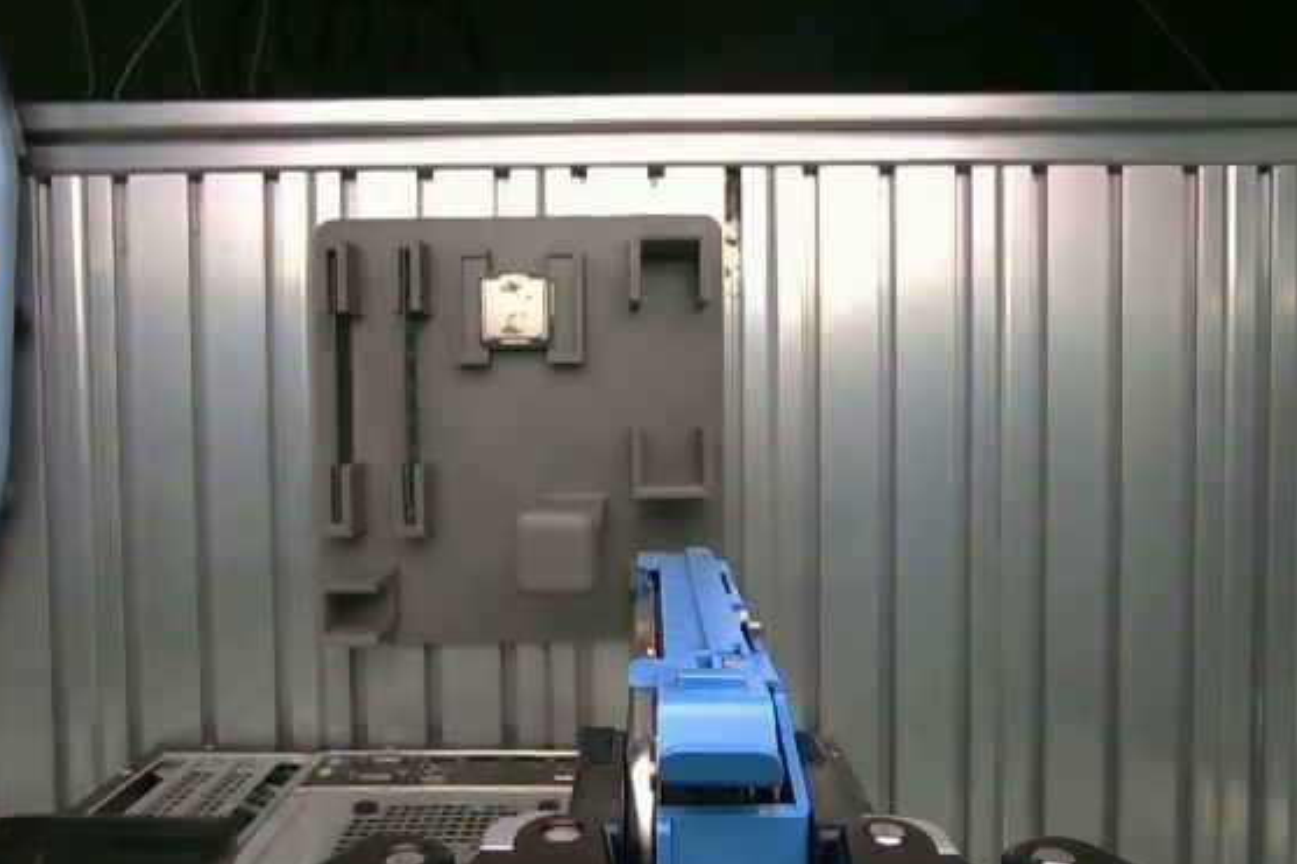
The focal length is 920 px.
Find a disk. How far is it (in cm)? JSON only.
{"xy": [692, 629], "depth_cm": 18.7}
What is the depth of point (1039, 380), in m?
0.481
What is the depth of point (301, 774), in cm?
44.3
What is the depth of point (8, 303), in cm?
44.4
